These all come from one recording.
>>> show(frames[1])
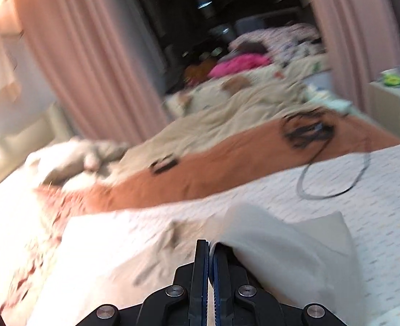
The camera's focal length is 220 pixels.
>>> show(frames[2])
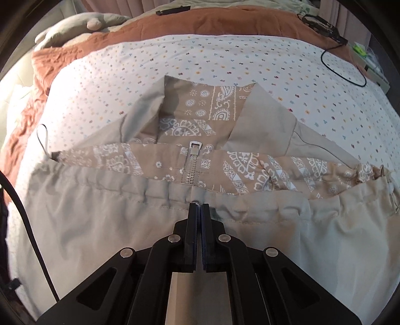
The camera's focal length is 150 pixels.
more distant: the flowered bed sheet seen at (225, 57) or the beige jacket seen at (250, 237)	the flowered bed sheet
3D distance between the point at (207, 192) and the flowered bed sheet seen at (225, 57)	32 centimetres
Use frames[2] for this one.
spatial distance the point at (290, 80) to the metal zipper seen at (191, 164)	28 centimetres
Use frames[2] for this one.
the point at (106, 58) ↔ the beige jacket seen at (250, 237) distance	54 centimetres
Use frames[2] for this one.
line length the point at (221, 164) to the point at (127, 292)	12 centimetres
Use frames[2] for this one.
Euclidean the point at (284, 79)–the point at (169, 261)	34 centimetres
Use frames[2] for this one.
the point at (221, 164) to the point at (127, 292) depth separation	10 centimetres
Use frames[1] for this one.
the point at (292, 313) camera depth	7 centimetres
